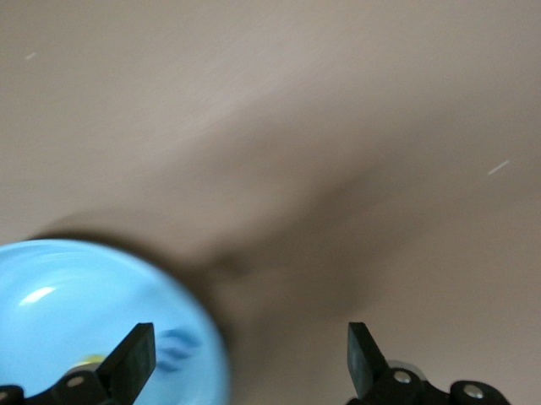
How far off is point x=177, y=202 from whoever took this picture? Answer in a sentence.
The depth of point x=177, y=202 is 8.3 inches.

Next: point x=277, y=314 or point x=110, y=102, which is closer to the camera? Answer in a sentence.
Of point x=277, y=314 and point x=110, y=102, the camera is closer to point x=110, y=102.

For this image, determine the depth of point x=345, y=144. Answer in a sentence.
The camera is separated from point x=345, y=144 by 8.1 inches.

Please compute the straight-line distance between point x=507, y=218 and point x=110, y=102. Answer in a sentence.
Taking depth into account, point x=507, y=218 and point x=110, y=102 are 10.6 inches apart.

Figure out whether point x=322, y=38 or point x=507, y=218 is nearer the camera. Answer in a sentence.
Between point x=507, y=218 and point x=322, y=38, the one that comes first in depth is point x=322, y=38.

